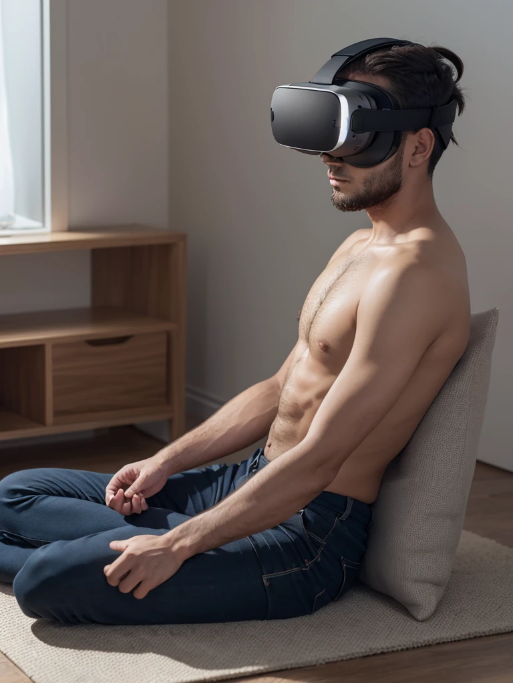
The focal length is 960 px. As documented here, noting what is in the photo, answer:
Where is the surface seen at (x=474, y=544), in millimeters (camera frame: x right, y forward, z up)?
(527, 2322, -492)

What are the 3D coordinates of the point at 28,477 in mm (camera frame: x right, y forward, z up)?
(-479, 2020, -287)

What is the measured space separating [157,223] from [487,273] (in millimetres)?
1368

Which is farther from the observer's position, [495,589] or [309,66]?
[309,66]

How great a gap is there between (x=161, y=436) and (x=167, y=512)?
4.83 feet

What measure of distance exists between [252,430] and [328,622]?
47cm

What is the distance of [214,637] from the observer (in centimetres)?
177

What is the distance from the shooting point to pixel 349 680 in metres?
1.68

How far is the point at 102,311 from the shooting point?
11.0ft

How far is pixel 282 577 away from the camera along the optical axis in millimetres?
1782

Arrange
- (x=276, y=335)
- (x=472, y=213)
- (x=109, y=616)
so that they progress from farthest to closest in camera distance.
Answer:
(x=276, y=335) > (x=472, y=213) > (x=109, y=616)

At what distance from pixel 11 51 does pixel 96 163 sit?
0.47 metres

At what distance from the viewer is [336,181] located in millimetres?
1819

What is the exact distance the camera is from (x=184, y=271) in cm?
324

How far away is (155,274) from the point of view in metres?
3.33

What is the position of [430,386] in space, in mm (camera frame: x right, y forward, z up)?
(329, 1819, -85)

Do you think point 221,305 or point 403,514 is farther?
point 221,305

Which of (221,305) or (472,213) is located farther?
(221,305)

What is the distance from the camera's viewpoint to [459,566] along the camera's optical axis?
217cm

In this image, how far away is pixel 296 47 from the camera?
3174mm

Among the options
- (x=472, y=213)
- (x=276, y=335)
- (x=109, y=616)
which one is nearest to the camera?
(x=109, y=616)

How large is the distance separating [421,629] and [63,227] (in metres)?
2.01

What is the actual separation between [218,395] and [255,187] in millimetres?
804
